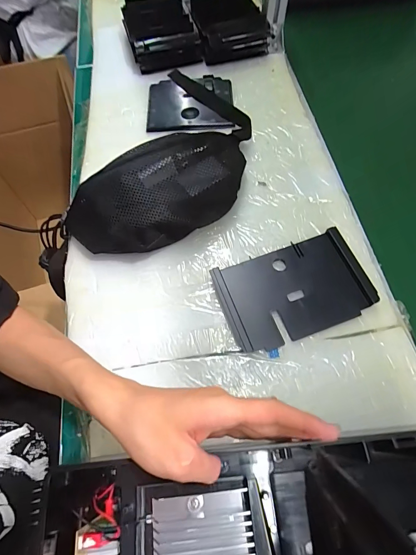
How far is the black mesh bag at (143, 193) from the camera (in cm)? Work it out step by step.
Edge pixels: (71, 236), (242, 151)
Physical span ≈ 26.6 cm
Span in pixels = √((242 - 71)² + (236 - 151)²) = 191 px
Focal length ≈ 320 px
Depth = focal length × physical span / span in pixels = 320 × 26.6 / 191 = 44.6 cm
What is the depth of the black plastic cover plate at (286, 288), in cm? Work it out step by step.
Edge pixels: (225, 318), (360, 265)
Physical span ≈ 19.2 cm
Span in pixels = √((360 - 225)² + (318 - 265)²) = 145 px
Depth = focal length × physical span / span in pixels = 320 × 19.2 / 145 = 42.4 cm
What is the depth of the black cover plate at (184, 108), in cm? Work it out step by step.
Edge pixels: (148, 106), (233, 100)
Physical span ≈ 15.8 cm
Span in pixels = √((233 - 148)² + (106 - 100)²) = 85 px
Depth = focal length × physical span / span in pixels = 320 × 15.8 / 85 = 59.5 cm
